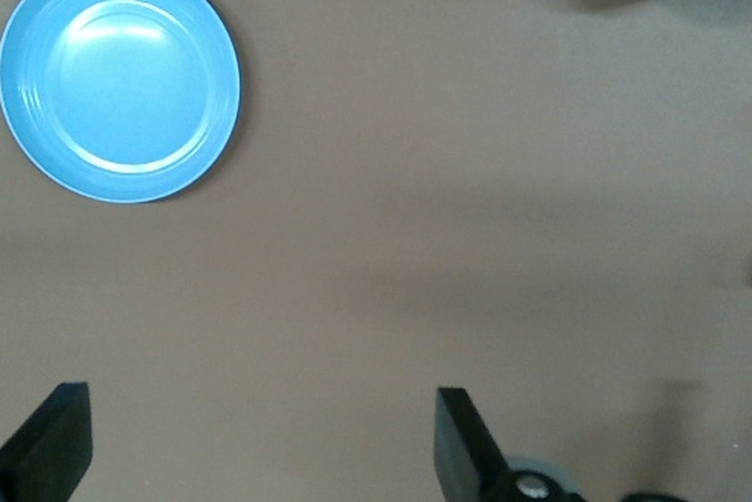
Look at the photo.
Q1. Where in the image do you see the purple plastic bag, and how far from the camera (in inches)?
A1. Not visible

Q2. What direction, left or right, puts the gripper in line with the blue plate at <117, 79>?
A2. Left

